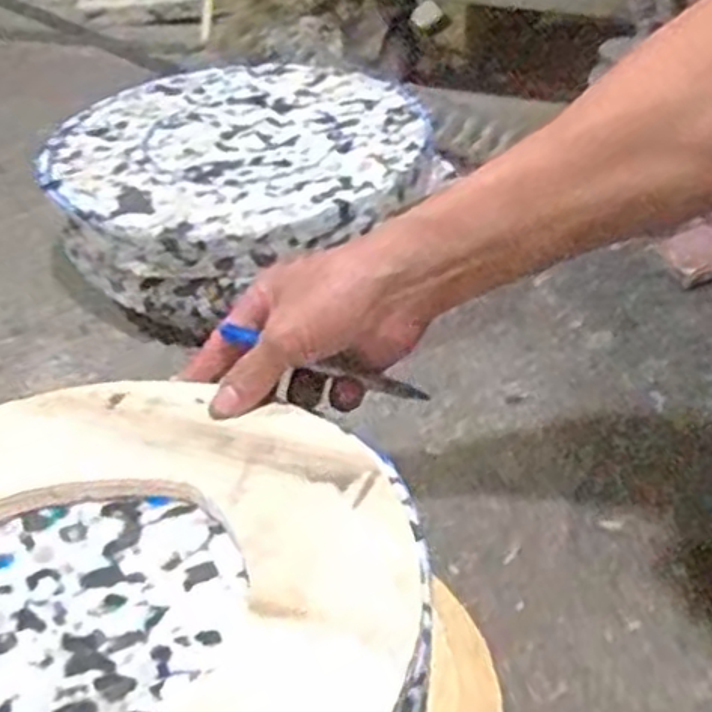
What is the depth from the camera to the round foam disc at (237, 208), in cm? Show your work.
Edge pixels: (85, 281), (389, 81)
Physical size parallel to the image plane ≈ 32.1 cm
Apparent size = sqrt((389 - 85)^2 + (281 - 81)^2) = 364 px
Focal length ≈ 930 px
Distance from the camera = focal length * physical size / apparent size = 930 * 32.1 / 364 = 82.0 cm
